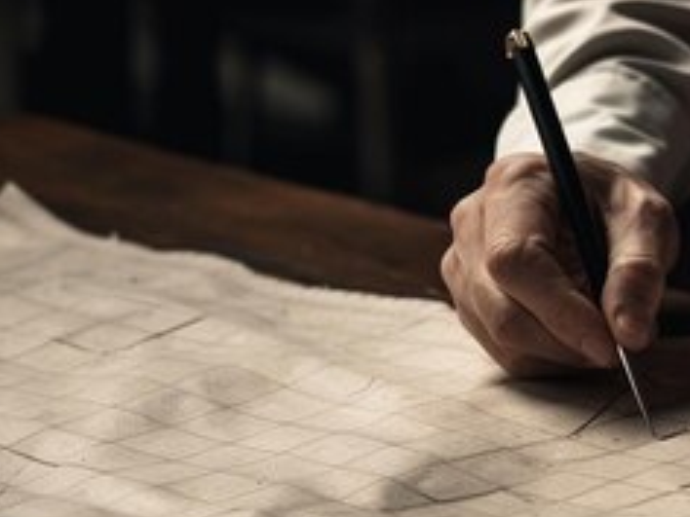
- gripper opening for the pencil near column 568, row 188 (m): 0.01
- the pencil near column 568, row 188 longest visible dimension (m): 0.16
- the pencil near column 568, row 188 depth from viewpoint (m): 1.35
